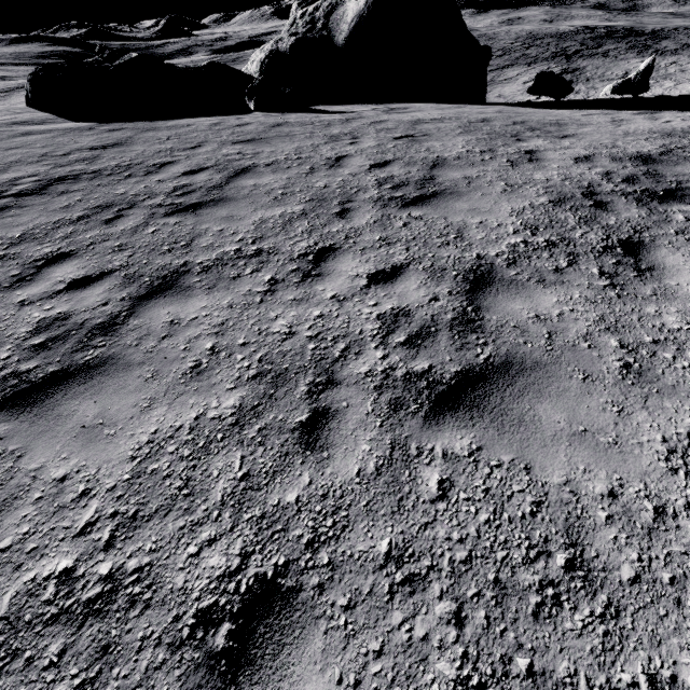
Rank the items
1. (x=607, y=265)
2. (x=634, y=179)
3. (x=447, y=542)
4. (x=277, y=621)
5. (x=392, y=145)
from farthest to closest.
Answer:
(x=392, y=145), (x=634, y=179), (x=607, y=265), (x=447, y=542), (x=277, y=621)

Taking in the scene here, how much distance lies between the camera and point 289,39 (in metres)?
18.4

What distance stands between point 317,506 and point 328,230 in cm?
419

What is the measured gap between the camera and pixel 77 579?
2.25 metres

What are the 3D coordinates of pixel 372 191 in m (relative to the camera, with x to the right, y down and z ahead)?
(0.51, -2.85, 6.39)

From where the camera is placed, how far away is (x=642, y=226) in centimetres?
498

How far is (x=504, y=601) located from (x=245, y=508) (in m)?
1.75

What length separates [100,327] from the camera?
4.07m

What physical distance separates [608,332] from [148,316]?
508 cm

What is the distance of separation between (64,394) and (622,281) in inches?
241

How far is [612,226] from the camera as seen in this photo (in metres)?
5.00

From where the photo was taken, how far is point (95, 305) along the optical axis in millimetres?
4371

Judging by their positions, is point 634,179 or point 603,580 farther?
point 634,179

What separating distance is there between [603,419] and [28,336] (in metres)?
5.95

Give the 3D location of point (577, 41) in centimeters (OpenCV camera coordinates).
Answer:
(3315, -4330, 4922)

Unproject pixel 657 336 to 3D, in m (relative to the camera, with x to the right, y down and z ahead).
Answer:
(3.08, -0.08, 3.40)

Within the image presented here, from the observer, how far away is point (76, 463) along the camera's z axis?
284cm

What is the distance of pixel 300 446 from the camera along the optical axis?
2812 mm

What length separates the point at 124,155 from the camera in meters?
8.81

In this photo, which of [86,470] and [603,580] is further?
[86,470]

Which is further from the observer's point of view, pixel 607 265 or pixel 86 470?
pixel 607 265

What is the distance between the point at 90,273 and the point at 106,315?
120 cm

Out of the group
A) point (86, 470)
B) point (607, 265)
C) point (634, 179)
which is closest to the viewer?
point (86, 470)
